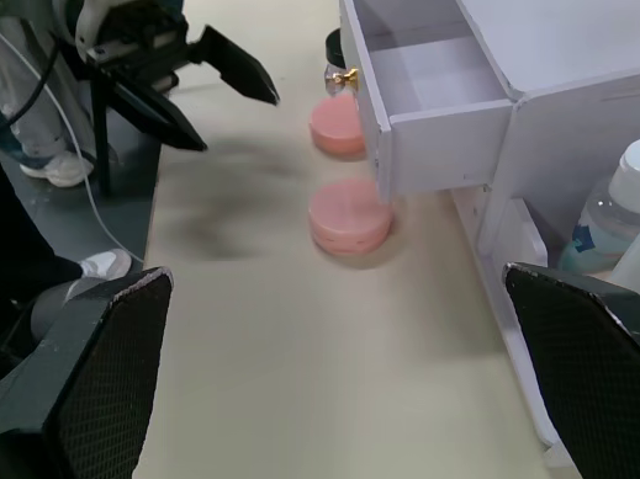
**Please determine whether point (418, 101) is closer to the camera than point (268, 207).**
Yes

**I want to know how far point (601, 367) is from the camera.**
Approx. 73 mm

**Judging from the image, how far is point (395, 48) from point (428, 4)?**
Approx. 33 mm

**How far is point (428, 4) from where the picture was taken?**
Approx. 302 mm

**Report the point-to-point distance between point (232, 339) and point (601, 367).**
Approx. 225 mm

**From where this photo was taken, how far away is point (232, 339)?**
Approx. 276 mm

